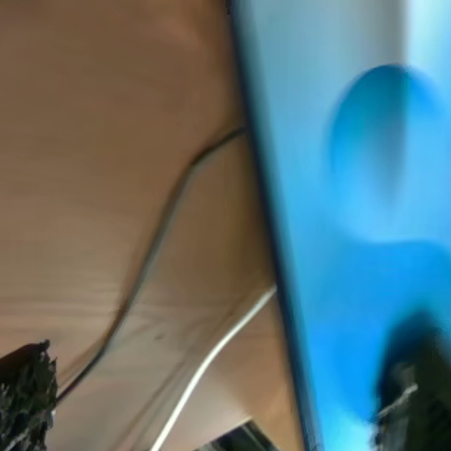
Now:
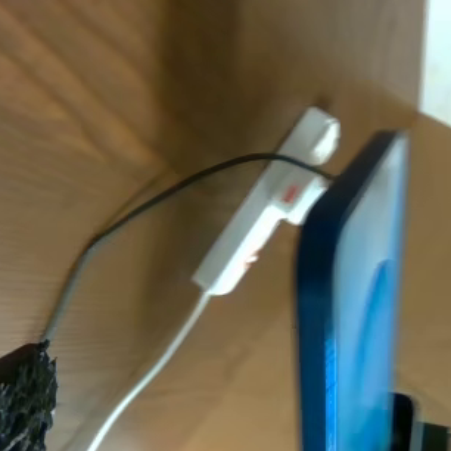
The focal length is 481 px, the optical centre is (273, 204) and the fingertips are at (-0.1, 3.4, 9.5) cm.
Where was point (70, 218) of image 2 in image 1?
[175, 126]
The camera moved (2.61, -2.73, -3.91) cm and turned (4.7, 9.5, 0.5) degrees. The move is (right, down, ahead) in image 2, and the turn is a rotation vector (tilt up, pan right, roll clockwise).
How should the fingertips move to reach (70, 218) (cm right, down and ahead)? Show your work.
Same point in image 1: (175, 126)
Lens distortion: small
Without the rotation = (175, 126) rotated by (-4.7, -9.5, -0.5) degrees = (89, 165)
Shift in y = 165 − 218 = -53 px
Pixels from centre = 165 − 204 = -39 px
Depth = (focal length × move down − pixels from centre × move ahead) ÷ shift = (481 × (-2.73) − (-39) × (-3.91)) ÷ (-53) = (-1313.13 − 152.49) ÷ (-53) = -1465.62 ÷ (-53) = 27.7 cm
Right of the camera = (x − centre x) × depth ÷ focal length = (70 − 273) × 27.7 ÷ 481 = -11.7 cm
Down from the camera = (y − centre y) × depth ÷ focal length = (218 − 204) × 27.7 ÷ 481 = 0.8 cm
Offset = (right, down, depth) − fingertips = (-11.7, 0.8, 27.7) − (-0.1, 3.4, 9.5) = (-11.6, -2.6, 18.2) cm
Would the fingertips close on that exact spot? no
